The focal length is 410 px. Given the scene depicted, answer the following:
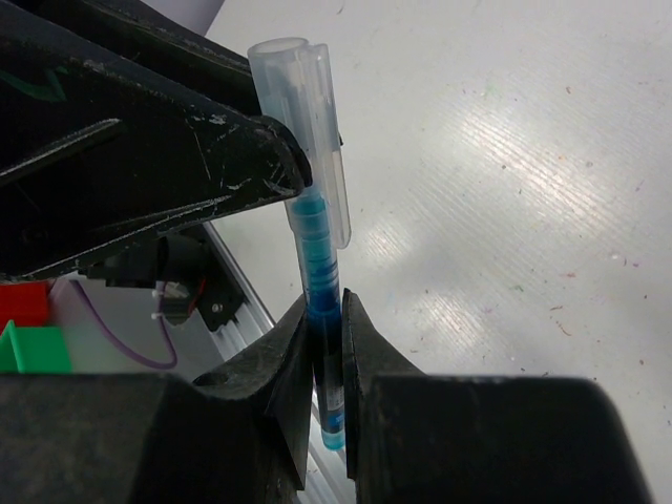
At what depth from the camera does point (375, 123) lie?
42.7 centimetres

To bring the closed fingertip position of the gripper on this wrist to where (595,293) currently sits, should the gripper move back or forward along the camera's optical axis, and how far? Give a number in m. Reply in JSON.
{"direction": "forward", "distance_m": 0.152}

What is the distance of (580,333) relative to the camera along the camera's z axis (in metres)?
0.30

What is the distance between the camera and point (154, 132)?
0.08 meters

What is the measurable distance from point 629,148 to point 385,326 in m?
0.24

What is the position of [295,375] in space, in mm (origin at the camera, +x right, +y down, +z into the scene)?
(-10, 26, 87)

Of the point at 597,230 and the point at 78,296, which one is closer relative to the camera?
the point at 597,230

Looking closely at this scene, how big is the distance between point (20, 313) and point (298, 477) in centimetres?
86.7

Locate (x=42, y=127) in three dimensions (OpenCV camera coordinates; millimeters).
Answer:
(-61, -25, 83)

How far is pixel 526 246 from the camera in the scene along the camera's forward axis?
1.088 ft

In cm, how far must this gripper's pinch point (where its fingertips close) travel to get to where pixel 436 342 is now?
24.1

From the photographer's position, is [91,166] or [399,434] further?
[91,166]

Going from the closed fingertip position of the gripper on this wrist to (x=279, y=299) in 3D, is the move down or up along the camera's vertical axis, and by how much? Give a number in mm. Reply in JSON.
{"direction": "down", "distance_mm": 39}

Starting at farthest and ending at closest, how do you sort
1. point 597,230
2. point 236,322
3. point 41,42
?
point 236,322, point 597,230, point 41,42

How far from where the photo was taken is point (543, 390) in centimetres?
3.5

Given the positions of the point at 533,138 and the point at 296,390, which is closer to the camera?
the point at 296,390

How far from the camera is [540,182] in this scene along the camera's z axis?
0.33m

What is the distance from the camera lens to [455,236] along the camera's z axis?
36.6 cm

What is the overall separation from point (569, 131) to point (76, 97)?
342 millimetres

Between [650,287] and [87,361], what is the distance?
791 mm

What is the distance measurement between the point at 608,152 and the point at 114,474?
362 mm

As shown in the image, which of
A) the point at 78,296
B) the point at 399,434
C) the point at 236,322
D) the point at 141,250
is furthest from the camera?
the point at 78,296

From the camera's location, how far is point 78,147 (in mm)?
82

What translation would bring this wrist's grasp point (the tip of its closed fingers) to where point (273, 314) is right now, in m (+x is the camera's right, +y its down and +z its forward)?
(-0.076, 0.056, 0.328)

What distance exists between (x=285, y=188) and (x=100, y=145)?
39mm

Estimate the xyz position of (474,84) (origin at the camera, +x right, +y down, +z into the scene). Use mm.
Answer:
(118, -150, 372)

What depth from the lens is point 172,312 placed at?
568mm
